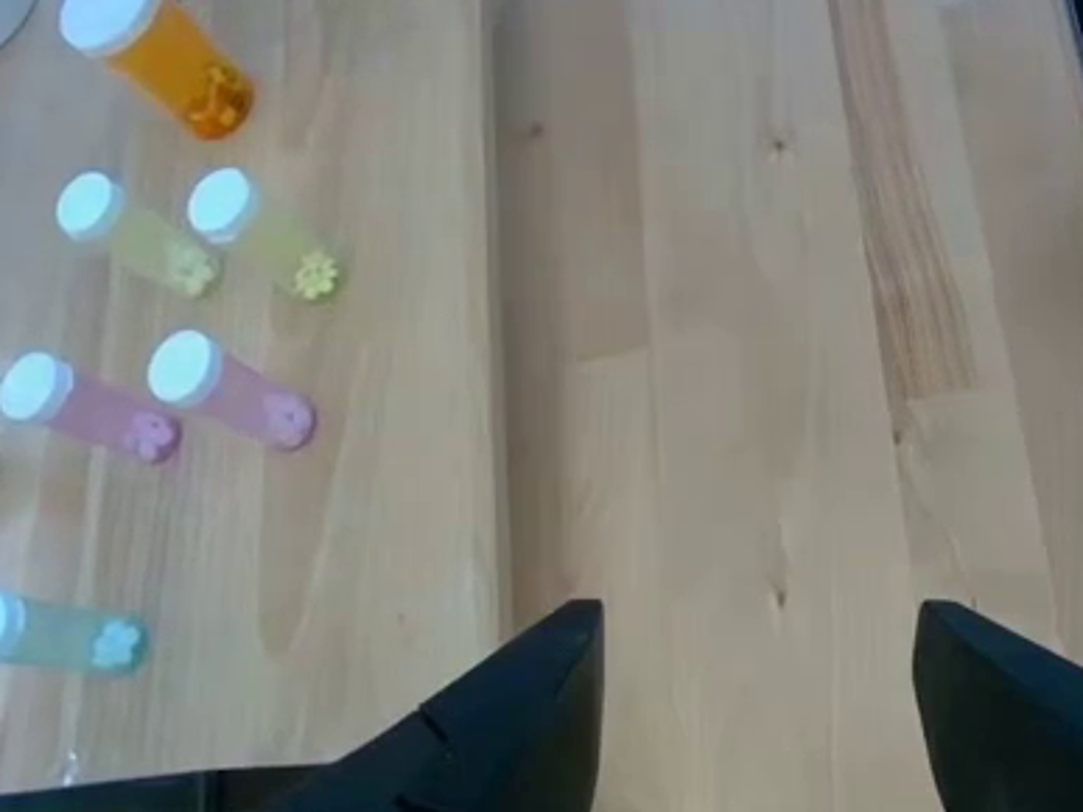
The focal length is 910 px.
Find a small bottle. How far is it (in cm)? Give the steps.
Position in the image: (233, 219)
Edges: (199, 183), (327, 295)
Size in pixels = sqrt((327 - 199)**2 + (295 - 183)**2) = 170 px
Actual size ~ 6.5 cm
Distance = focal length * actual size / size in pixels = 910 * 6.5 / 170 = 34.8 cm
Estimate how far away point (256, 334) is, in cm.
39.0
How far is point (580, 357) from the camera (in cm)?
39.4
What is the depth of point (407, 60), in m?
0.410
